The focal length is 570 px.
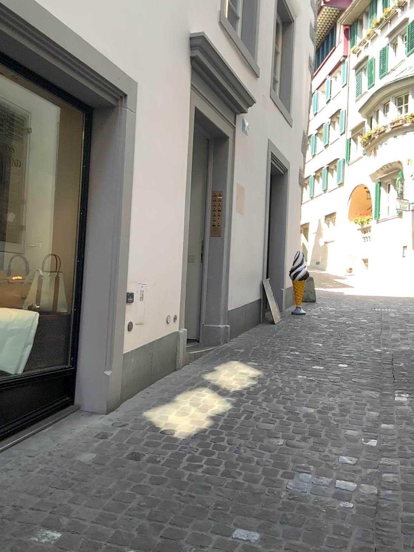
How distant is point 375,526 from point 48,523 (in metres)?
1.37

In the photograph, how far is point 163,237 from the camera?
4565 mm

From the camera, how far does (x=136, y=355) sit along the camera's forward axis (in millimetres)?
4265

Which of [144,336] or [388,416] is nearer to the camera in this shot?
[388,416]

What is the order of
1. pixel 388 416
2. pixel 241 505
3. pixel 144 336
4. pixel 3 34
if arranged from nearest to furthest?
pixel 241 505
pixel 3 34
pixel 388 416
pixel 144 336

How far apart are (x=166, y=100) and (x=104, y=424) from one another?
2553mm

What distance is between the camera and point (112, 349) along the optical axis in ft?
12.6

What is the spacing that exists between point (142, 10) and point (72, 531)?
11.3 feet

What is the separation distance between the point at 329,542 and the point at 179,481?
0.79 meters

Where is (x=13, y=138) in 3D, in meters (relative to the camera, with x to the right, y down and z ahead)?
(-1.45, -1.03, 4.26)

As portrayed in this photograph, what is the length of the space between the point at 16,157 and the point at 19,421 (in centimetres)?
198

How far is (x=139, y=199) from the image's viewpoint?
13.5 ft

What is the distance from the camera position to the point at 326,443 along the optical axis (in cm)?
337

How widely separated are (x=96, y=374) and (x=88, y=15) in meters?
2.26

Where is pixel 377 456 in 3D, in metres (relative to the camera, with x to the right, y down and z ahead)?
(0.94, 1.00, 3.19)

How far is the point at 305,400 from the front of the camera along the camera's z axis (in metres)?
4.16

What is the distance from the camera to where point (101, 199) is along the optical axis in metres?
3.86

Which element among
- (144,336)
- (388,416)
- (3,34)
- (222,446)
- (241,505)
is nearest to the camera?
(241,505)

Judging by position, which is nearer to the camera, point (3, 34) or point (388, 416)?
point (3, 34)

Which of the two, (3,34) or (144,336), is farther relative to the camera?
(144,336)

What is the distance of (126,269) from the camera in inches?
156

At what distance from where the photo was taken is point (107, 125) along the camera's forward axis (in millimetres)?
3865

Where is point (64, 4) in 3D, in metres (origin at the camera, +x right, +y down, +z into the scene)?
(-0.81, -1.54, 3.19)
